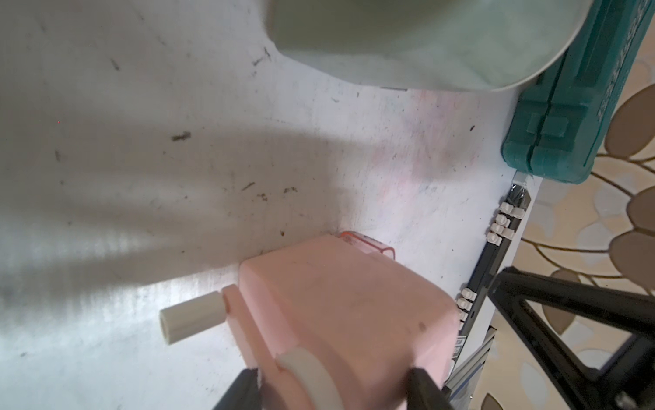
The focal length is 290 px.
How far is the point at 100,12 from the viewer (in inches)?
3.10

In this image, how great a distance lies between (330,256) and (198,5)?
95mm

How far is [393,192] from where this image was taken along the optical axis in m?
0.190

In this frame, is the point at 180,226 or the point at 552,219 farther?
the point at 552,219

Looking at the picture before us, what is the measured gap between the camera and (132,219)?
0.322 feet

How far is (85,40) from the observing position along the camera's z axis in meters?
0.078

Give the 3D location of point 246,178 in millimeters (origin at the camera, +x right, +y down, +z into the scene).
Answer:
(-33, -10, 119)

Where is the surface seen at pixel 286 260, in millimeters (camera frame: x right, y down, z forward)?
(-18, 23, 127)

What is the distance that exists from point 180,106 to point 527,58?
0.344 feet

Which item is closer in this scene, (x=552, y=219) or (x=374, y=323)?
(x=374, y=323)

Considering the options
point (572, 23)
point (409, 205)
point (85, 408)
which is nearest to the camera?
point (572, 23)

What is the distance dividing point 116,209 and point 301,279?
66 millimetres

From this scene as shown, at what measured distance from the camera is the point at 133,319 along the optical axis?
0.352 ft

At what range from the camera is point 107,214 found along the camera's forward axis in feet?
0.305

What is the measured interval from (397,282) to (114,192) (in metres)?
0.101

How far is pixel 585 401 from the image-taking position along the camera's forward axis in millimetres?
139

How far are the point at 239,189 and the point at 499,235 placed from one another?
33.5 centimetres

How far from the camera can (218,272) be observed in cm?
12.5

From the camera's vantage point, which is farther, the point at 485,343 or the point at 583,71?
the point at 485,343

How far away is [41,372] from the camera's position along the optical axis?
9.3 cm

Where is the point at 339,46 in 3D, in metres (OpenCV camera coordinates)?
(0.003, -0.042, 0.086)

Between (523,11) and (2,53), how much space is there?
120 millimetres

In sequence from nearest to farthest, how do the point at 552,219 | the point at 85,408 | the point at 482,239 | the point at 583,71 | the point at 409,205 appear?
the point at 85,408, the point at 409,205, the point at 583,71, the point at 482,239, the point at 552,219
